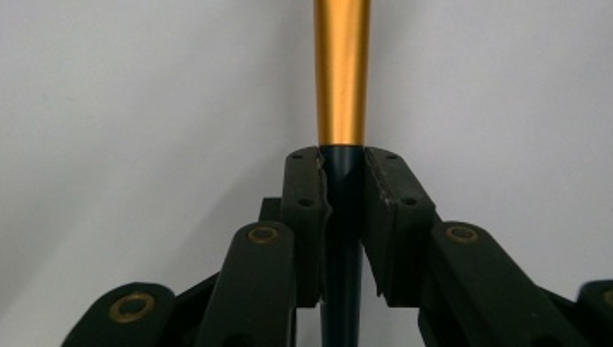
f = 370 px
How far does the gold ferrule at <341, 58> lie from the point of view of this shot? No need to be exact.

3 in.

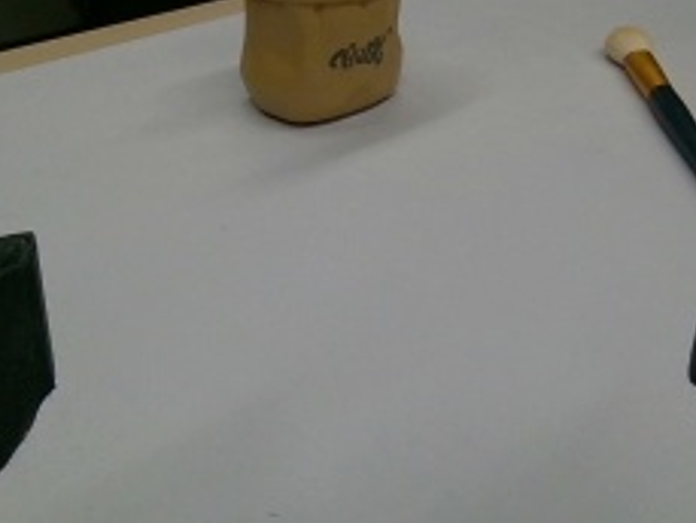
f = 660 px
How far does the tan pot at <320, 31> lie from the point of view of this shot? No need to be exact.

12 in.

